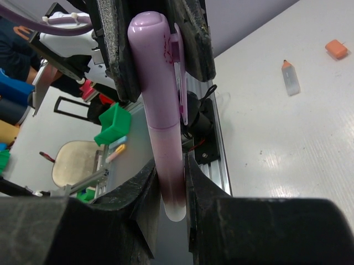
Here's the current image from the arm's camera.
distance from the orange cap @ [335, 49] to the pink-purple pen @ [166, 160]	0.50 metres.
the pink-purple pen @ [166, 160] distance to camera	0.10 metres.
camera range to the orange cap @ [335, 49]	0.44 metres.
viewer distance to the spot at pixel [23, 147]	1.98 metres.
